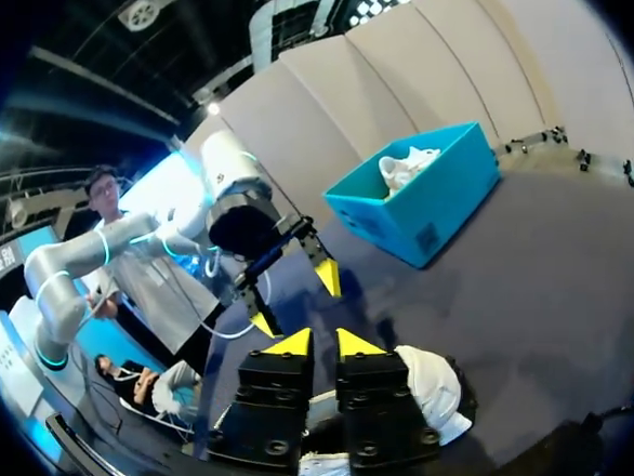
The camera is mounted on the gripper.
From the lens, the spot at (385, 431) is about 4.8 cm away.
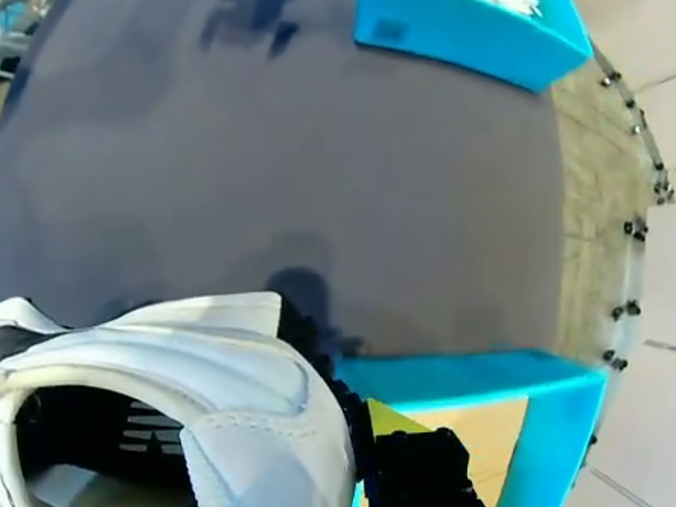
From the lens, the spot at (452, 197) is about 37.7 cm away.
